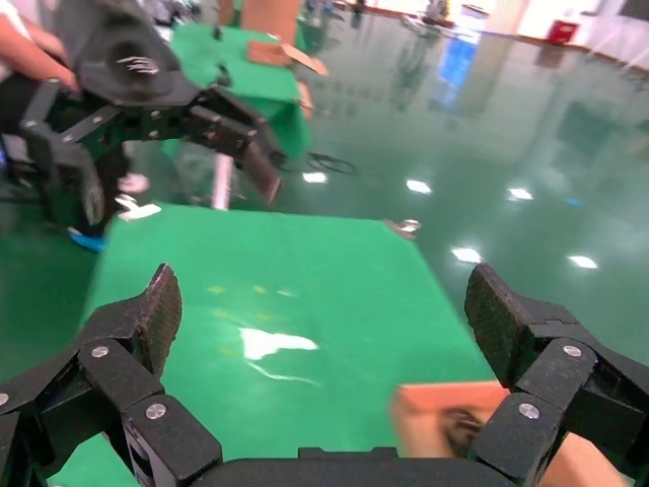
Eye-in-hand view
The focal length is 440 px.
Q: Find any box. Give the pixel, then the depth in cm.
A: (433,407), 60.1 centimetres
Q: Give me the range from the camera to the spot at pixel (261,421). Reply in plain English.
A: It's roughly 53.4 centimetres from the lens.
